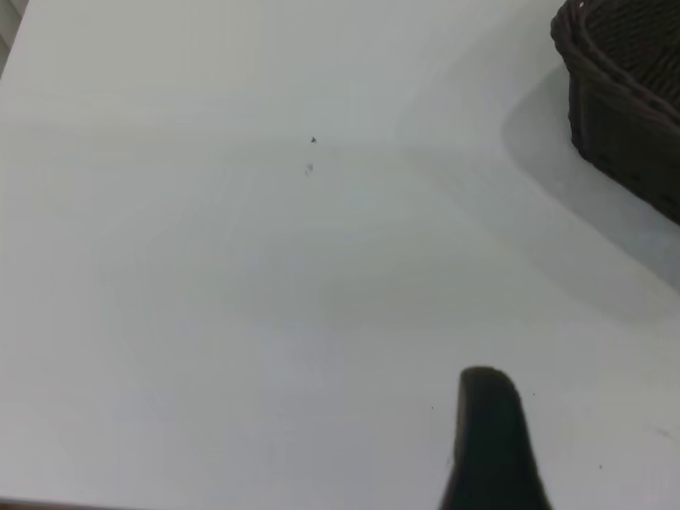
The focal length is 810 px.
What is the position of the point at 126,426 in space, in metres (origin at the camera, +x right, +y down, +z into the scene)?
(-0.113, 0.091, 0.436)

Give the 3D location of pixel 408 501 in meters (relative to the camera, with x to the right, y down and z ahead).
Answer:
(0.008, 0.027, 0.090)

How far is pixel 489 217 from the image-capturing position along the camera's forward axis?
47.8cm

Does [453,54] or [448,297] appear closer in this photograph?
[448,297]

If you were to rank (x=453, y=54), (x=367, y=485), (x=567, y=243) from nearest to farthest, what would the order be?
(x=367, y=485) → (x=567, y=243) → (x=453, y=54)

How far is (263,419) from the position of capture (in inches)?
17.03

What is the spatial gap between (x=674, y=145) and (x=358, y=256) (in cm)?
17.9

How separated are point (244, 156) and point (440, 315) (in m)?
0.16

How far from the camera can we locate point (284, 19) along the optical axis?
0.55m

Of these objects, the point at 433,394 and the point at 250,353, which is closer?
the point at 433,394

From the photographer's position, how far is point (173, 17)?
55.7 cm

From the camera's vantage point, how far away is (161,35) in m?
0.55

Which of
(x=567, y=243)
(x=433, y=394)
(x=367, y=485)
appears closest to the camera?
(x=433, y=394)

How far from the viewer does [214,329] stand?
456 millimetres

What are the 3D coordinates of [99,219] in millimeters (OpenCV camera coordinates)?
(-145, -21, 491)

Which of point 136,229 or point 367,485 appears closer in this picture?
point 367,485

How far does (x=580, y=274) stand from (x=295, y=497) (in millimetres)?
200

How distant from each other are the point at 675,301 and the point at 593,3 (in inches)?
6.64

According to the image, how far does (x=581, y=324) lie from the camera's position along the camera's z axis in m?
0.45

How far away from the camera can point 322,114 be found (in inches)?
20.35

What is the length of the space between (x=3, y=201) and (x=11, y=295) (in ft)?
0.21

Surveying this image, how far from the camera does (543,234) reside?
18.56 inches
